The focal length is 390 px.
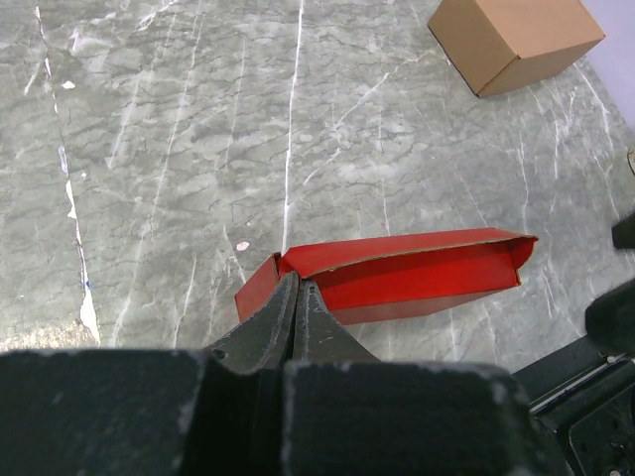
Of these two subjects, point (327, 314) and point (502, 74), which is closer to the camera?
point (327, 314)

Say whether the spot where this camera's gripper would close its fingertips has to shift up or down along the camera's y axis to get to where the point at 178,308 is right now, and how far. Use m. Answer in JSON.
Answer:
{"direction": "down", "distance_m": 0.019}

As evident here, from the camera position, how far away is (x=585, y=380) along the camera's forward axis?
30.3 cm

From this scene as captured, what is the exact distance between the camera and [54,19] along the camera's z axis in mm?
244

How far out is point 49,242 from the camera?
19.8cm

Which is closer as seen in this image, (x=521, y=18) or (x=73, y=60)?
(x=73, y=60)

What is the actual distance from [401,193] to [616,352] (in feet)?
0.665

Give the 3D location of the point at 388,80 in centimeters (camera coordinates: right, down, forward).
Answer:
(6.3, -14.0, 33.9)

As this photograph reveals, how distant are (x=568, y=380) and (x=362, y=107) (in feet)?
0.877

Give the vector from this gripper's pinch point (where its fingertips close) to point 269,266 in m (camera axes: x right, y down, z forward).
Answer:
(-0.014, -0.007, 0.013)

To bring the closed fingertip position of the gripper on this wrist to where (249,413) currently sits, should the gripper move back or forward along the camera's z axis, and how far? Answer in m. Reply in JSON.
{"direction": "back", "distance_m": 0.099}

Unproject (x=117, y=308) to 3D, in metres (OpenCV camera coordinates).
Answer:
(-0.102, 0.035, 0.199)

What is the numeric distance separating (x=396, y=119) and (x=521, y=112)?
0.165 m

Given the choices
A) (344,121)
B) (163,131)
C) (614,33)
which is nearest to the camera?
(163,131)

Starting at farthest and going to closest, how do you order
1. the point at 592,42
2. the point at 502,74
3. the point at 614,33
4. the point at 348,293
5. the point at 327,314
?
the point at 614,33, the point at 592,42, the point at 502,74, the point at 348,293, the point at 327,314

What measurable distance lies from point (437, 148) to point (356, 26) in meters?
0.135

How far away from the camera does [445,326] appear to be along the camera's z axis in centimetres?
26.9

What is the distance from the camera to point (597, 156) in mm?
423

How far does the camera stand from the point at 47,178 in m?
0.209

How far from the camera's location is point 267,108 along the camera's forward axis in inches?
11.00

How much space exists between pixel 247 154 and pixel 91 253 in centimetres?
11.2

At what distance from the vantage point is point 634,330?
101 mm

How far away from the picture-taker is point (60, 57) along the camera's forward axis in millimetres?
236

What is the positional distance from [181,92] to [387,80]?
17.7 cm

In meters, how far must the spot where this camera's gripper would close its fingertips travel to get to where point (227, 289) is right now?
0.087

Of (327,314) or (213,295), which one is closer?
(327,314)

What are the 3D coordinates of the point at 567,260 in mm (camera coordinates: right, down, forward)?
(222, 18, 341)
